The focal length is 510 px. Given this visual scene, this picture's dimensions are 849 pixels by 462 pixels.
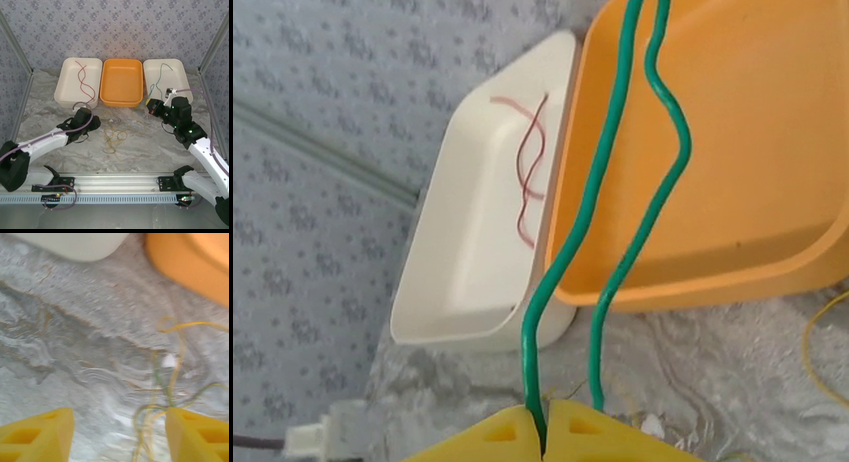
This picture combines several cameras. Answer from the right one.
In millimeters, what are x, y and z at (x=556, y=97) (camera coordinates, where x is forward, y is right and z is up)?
(668, 21, 174)

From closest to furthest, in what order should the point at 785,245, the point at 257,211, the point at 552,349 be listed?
the point at 785,245, the point at 552,349, the point at 257,211

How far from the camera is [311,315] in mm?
799

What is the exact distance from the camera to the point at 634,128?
52.6 centimetres

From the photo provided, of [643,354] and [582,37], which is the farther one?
[582,37]

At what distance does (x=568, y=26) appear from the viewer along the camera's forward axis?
599 millimetres

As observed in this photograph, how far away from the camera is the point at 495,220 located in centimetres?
66.9

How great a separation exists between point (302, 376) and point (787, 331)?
0.698 metres

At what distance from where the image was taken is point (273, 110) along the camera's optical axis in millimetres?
810

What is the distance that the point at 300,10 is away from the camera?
24.74 inches

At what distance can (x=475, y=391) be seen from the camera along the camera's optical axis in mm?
556

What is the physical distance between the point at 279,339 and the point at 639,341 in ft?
1.929

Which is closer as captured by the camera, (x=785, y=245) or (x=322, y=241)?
(x=785, y=245)

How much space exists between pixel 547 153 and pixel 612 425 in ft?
1.881

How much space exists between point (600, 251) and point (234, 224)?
23.40 inches

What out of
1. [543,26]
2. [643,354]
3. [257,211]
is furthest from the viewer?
[257,211]

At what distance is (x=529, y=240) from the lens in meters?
0.593

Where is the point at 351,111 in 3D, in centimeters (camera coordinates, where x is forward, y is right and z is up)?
(79.1, -29.8, 18.7)

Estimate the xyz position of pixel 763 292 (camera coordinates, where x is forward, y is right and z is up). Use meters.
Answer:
(0.321, 0.141, -0.039)

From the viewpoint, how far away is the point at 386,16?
61.9cm

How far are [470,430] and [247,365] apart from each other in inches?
30.55

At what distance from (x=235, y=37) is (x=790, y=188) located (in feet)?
2.334

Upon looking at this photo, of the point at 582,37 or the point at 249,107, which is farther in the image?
the point at 249,107
